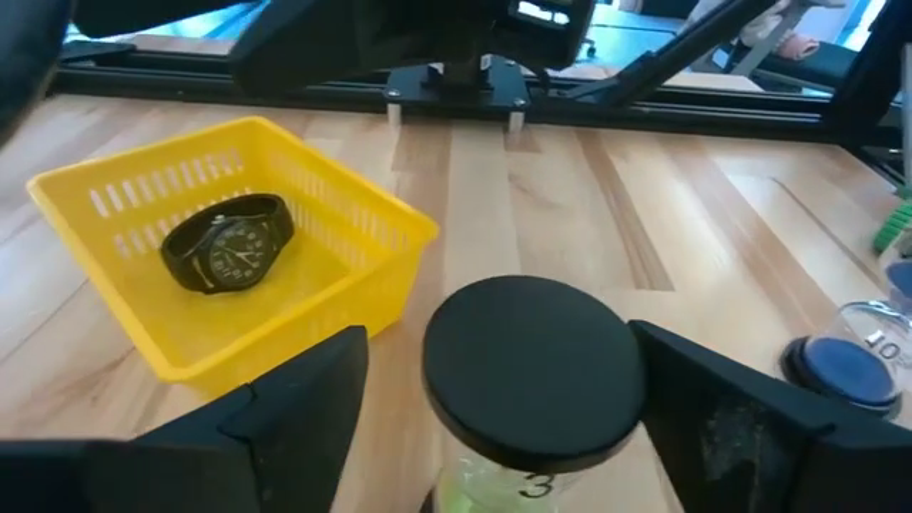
To bring the black wristwatch within the gripper's grasp, should the gripper travel toward the camera image's right side? Answer: No.
If a tag for the gripper must sit beside it facing the black wristwatch, should it go on the gripper's right or left side? Answer: Left.
